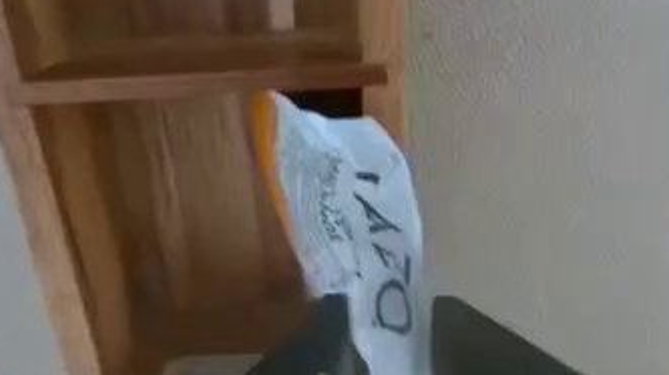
Operator: Which is nearer in depth, the orange-and-white sachet at (350, 219) or point (152, 109)?
Robot: orange-and-white sachet at (350, 219)
Operator: How far does point (354, 285) lie from the point of view of this shot (cm)? A rough figure will do. Number only.
Robot: 11
Operator: Can you tell how far point (308, 137) is from the camera (cm)? A rough figure will do. Number only.
Robot: 11
